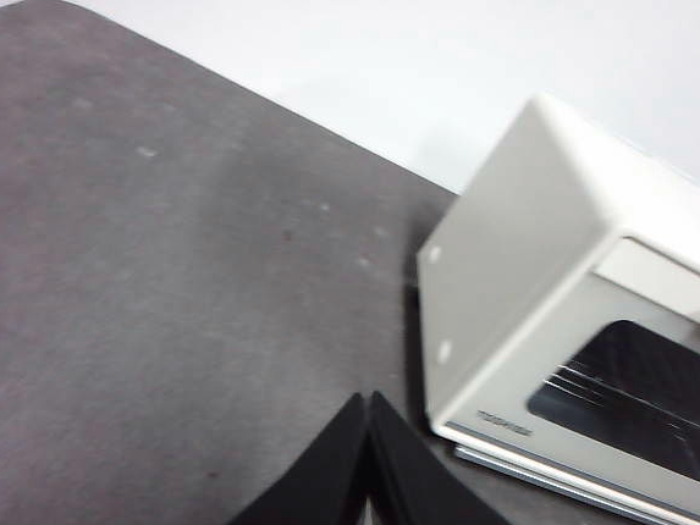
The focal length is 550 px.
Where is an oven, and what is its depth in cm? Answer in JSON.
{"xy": [543, 298], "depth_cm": 29.9}
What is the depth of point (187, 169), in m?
0.506
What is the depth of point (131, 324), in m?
0.345
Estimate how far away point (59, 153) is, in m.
0.436
